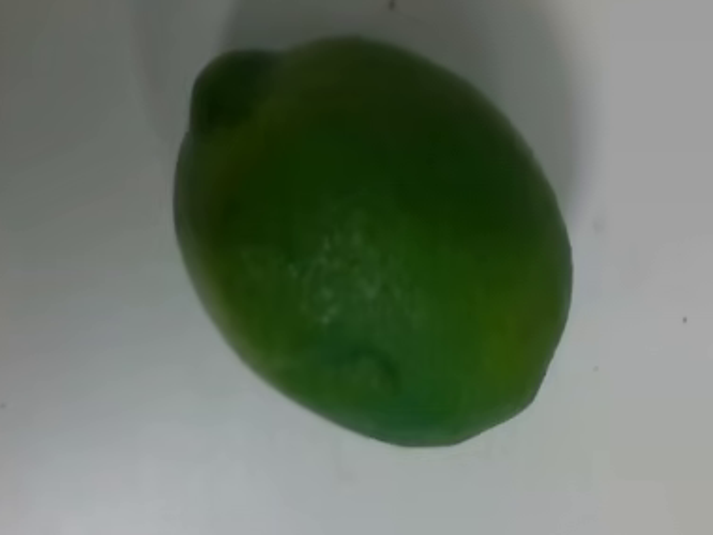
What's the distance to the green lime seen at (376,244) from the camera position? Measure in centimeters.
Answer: Approximately 16.1 cm.
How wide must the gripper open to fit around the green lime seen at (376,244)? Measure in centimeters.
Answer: Approximately 6.6 cm.
